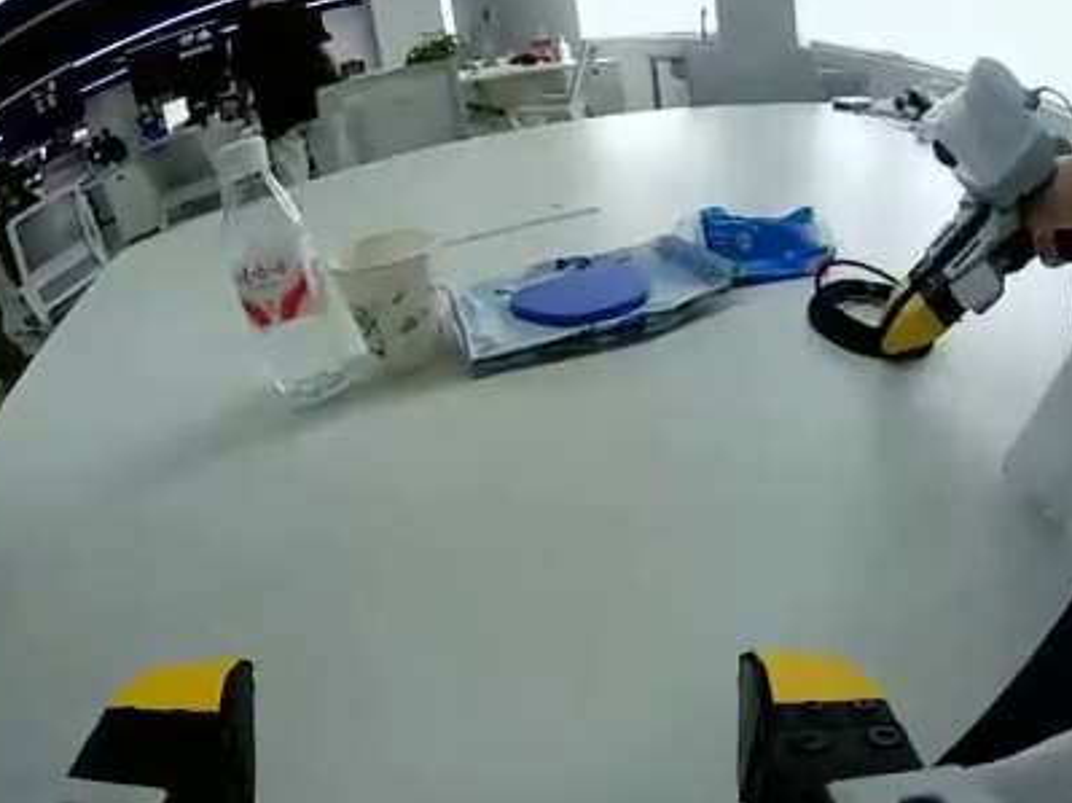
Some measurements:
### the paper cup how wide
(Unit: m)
about 0.06 m

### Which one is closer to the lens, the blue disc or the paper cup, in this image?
the paper cup

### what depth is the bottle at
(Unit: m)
about 0.31 m

